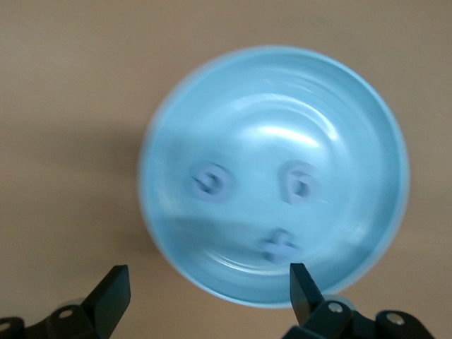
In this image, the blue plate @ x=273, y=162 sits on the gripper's right.
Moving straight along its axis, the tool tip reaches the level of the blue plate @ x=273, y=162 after six centimetres.
